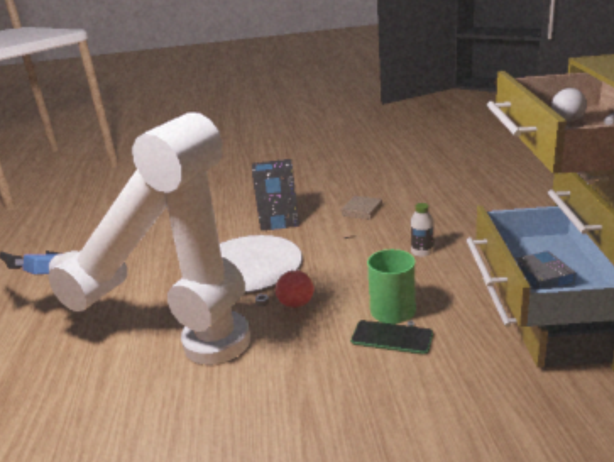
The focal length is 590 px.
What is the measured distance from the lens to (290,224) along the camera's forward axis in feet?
5.033

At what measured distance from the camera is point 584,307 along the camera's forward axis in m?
0.923

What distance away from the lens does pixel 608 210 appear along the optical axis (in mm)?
913

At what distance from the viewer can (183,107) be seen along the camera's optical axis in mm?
2700

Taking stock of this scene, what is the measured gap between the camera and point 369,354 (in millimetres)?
1068

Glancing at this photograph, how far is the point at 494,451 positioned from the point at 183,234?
0.591 meters

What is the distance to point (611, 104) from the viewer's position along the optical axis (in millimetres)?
1007

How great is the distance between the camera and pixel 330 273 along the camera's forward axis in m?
1.324

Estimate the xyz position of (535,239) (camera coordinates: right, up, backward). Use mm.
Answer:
(463, -17, -1174)

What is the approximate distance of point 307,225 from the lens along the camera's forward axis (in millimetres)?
1540

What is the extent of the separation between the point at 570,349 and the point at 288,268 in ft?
2.034

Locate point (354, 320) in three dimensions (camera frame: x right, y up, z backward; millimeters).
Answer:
(94, -178, -1162)

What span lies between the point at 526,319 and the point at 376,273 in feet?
0.938
